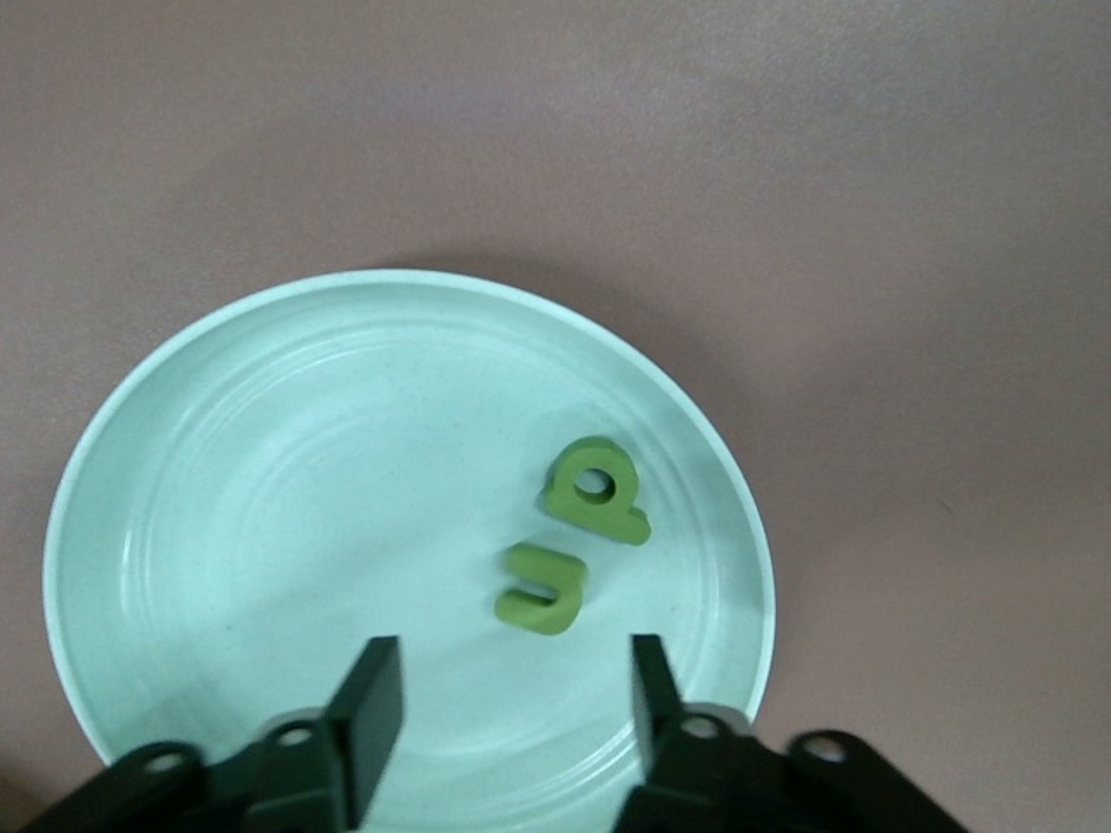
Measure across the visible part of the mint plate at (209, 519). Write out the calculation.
True size ~ 19.1 cm
Edge pixels: (44, 551), (768, 551)
Size in pixels = 768 - 44 = 724 px
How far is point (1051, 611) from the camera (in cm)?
21.9
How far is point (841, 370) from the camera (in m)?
0.198
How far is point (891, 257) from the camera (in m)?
0.190
